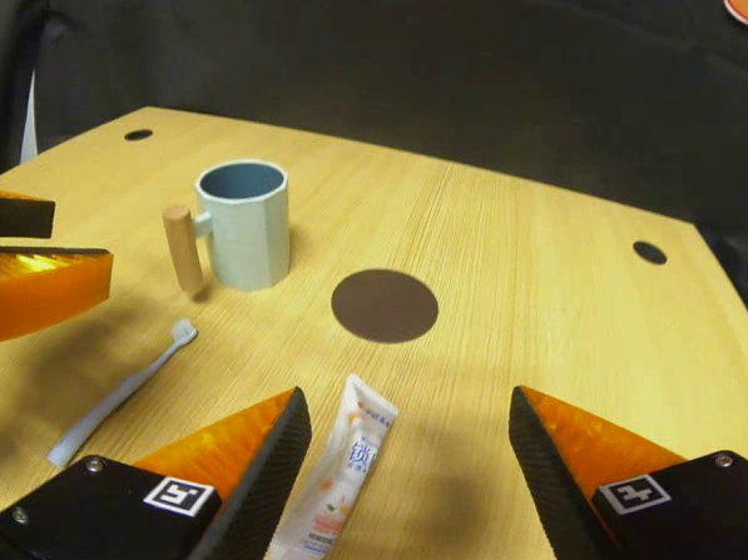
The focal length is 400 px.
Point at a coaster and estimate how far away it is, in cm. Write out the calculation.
Location: (385, 306)
Opposite edges: (332, 306), (437, 306)
Span in the image = 437 - 332 = 105 px
Physical span ≈ 8.7 cm
Distance = focal length · physical span / span in the image = 400 · 8.7 / 105 = 33.1 cm
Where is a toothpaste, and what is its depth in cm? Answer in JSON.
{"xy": [336, 477], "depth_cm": 17.3}
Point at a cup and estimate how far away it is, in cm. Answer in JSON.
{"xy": [242, 222], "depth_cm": 27.5}
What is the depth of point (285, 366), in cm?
25.8
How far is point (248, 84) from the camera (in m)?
0.609
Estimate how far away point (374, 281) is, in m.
0.346
